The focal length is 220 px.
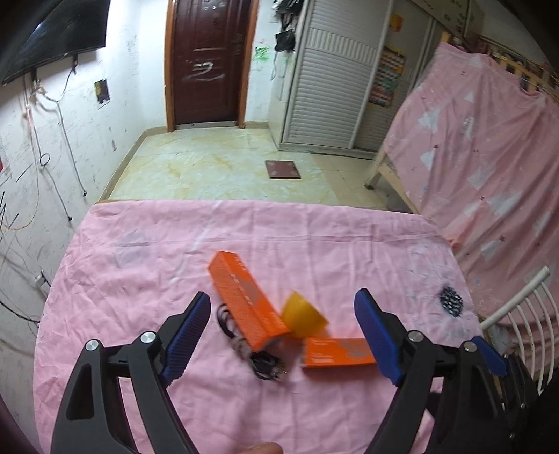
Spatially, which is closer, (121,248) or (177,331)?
(177,331)

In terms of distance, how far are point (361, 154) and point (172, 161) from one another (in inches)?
75.03

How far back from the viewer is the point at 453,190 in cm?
97.6

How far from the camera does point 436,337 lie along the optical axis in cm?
18.2

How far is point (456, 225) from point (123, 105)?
266.7cm

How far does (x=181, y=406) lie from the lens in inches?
4.58

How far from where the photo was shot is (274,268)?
0.713ft

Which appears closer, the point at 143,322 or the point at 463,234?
the point at 143,322

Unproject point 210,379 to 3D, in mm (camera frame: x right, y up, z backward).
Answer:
(-56, -113, -138)

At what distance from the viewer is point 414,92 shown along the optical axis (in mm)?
1072

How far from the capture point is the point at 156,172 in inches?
58.66

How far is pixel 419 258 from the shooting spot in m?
0.26

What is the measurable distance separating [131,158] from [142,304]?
6.909 feet

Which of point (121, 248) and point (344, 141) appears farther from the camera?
point (344, 141)

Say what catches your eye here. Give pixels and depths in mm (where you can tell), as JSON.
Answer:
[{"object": "black cable", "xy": [258, 359]}, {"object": "flat box", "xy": [335, 353], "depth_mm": 147}, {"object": "long box", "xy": [244, 300], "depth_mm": 159}]

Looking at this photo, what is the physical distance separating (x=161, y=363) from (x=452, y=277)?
1.168 ft

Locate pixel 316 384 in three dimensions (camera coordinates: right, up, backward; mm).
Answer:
(29, -122, -147)

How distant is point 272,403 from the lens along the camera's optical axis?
13.3 centimetres
